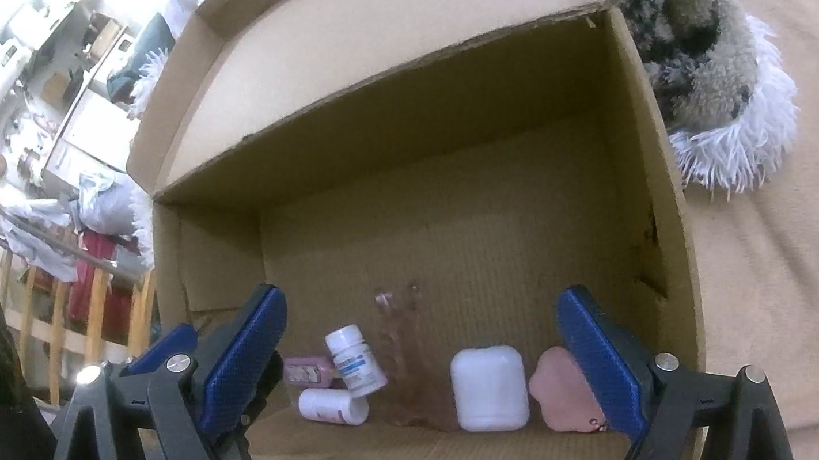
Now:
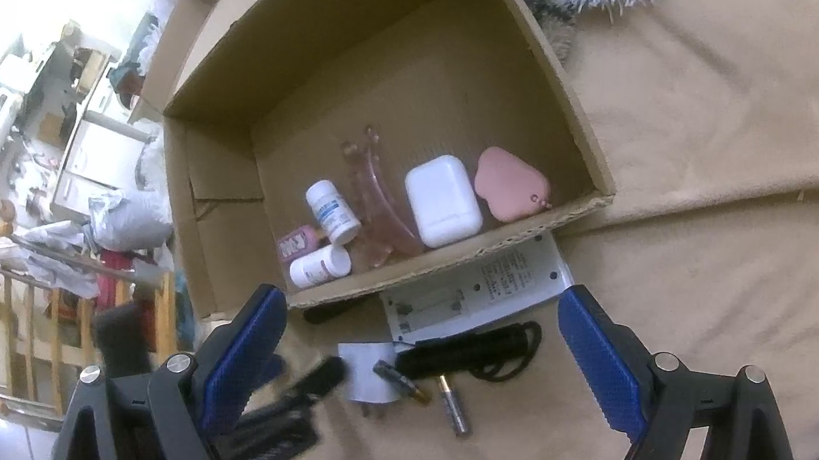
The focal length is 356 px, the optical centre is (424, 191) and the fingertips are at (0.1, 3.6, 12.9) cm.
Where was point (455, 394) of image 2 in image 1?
out of view
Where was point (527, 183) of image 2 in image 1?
[590, 403]
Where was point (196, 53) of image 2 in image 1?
[199, 126]
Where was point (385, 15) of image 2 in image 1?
[458, 141]
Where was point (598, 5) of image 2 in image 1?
[708, 185]
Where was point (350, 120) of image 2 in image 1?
[390, 260]
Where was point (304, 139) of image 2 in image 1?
[328, 261]
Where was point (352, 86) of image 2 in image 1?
[396, 217]
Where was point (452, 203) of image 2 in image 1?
[501, 404]
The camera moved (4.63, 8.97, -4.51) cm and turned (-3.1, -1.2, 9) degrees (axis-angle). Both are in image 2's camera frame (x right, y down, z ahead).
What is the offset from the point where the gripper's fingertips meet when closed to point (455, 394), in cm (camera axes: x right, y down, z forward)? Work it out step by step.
Same point in image 1: out of view, so can't triangulate
Estimated depth ≈ 19.2 cm
Right of the camera ≈ 1.9 cm
Down from the camera ≈ 12.5 cm
Offset = (right, down, depth) - fingertips = (1.9, 12.5, 19.2) - (0.1, 3.6, 12.9) = (1.8, 8.9, 6.3) cm
Would the fingertips close on that exact spot? no
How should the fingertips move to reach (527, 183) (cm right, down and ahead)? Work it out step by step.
Same point in image 1: (590, 403)
Lens distortion: too large to triangulate
Estimated depth ≈ 19.1 cm
Right of the camera ≈ 5.7 cm
Down from the camera ≈ -0.4 cm
Offset = (right, down, depth) - fingertips = (5.7, -0.4, 19.1) - (0.1, 3.6, 12.9) = (5.6, -4.0, 6.2) cm
Would the fingertips close on that exact spot? no
